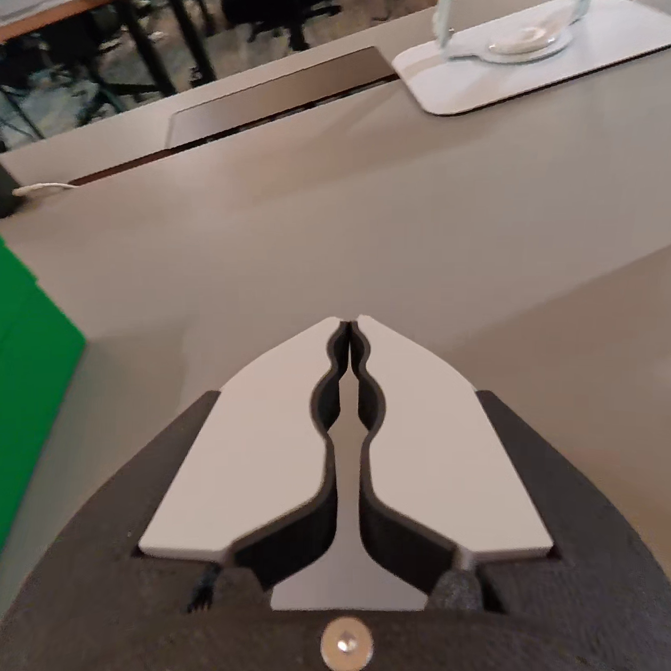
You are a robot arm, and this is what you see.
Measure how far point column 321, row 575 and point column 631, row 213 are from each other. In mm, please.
Estimated: 256 millimetres.
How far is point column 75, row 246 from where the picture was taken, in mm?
Approximately 392 millimetres.
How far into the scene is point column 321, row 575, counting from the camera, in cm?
16.7 centimetres from the camera.
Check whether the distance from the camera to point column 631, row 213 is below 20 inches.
Yes
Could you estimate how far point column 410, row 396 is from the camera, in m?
Its depth is about 0.093 metres.
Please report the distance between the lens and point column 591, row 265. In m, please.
That's 0.228 metres.
